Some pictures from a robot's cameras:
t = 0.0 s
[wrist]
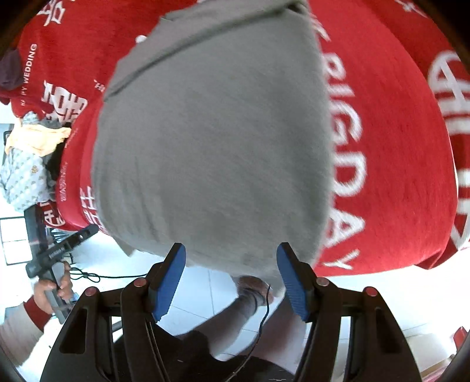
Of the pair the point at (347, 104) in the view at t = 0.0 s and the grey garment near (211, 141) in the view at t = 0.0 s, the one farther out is the grey garment near (211, 141) in the view at t = 0.0 s.
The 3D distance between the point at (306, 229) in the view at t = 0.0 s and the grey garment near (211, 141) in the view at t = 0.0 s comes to 11.2 cm.
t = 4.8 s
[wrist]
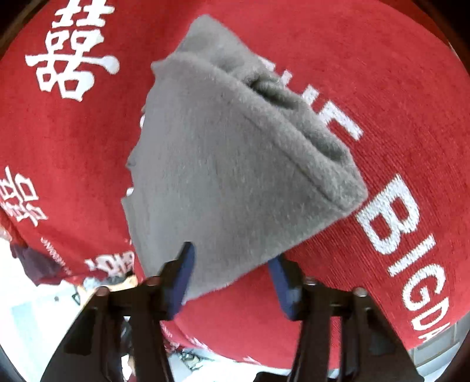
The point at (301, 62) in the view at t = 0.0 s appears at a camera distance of 11.6 cm.
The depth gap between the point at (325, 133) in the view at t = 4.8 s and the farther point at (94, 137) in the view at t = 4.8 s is 17.1 cm.
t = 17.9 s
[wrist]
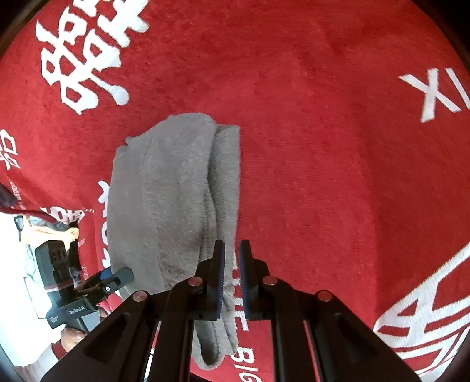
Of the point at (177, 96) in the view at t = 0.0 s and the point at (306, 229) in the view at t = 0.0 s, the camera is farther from the point at (177, 96) in the view at t = 0.0 s.
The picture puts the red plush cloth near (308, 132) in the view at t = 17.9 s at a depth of 14.7 cm.
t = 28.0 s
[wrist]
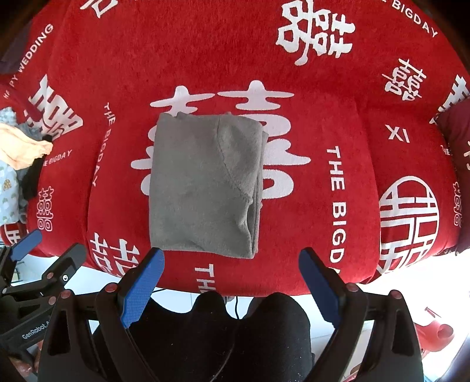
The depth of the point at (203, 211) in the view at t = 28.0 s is 30.5 cm.
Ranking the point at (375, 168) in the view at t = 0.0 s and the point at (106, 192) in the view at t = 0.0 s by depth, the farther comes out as the point at (106, 192) in the view at t = 0.0 s.
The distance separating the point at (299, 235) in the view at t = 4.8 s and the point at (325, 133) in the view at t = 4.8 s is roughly 5.5 cm.
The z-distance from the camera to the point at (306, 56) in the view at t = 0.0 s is 11.2 cm.
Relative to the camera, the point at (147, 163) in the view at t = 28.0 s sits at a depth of 38.5 cm.
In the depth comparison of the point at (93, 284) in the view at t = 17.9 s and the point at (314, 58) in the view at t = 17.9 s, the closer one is the point at (314, 58) in the view at t = 17.9 s.
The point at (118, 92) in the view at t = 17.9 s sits 16.4 cm from the camera.
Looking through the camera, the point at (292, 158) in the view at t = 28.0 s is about 35.0 cm away.
